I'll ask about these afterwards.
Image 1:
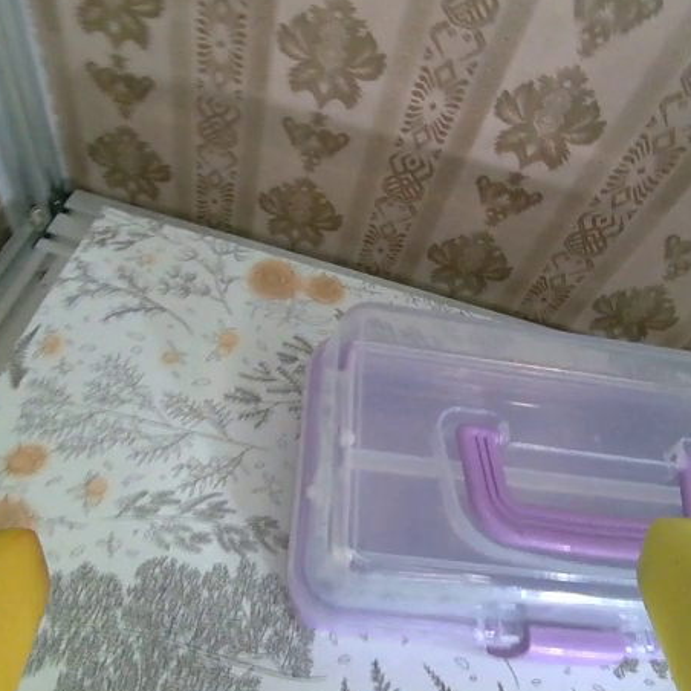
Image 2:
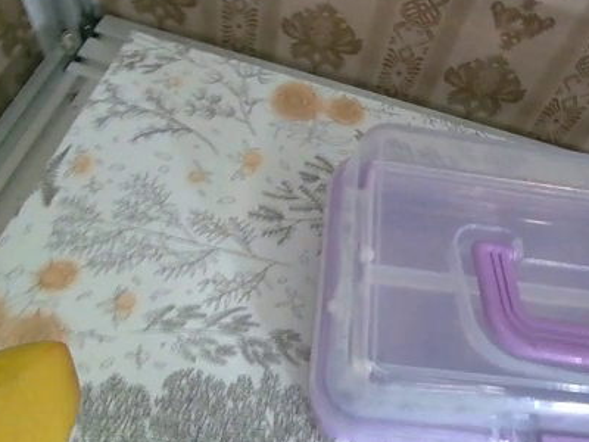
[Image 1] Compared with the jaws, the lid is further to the right in the image.
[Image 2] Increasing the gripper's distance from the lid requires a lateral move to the left.
